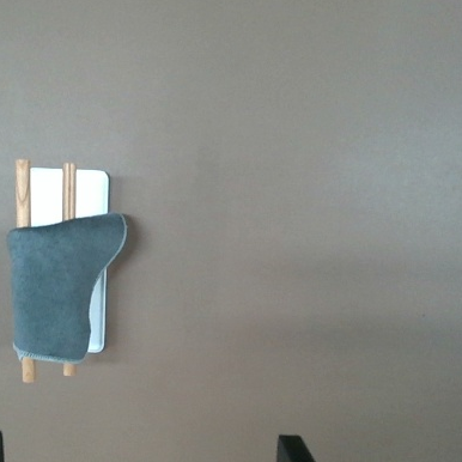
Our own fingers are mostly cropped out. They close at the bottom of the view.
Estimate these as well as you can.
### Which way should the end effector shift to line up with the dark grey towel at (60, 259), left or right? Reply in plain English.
To bring the tool in line with the dark grey towel at (60, 259), nudge it left.

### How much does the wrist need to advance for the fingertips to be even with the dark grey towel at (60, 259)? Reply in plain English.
The axial distance from the jaws to the dark grey towel at (60, 259) is 33.9 cm.

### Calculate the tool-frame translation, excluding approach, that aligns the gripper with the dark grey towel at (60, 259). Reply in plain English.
The alignment correction needed for the dark grey towel at (60, 259) in the gripper frame is 10.9 cm left and 6.1 cm up.

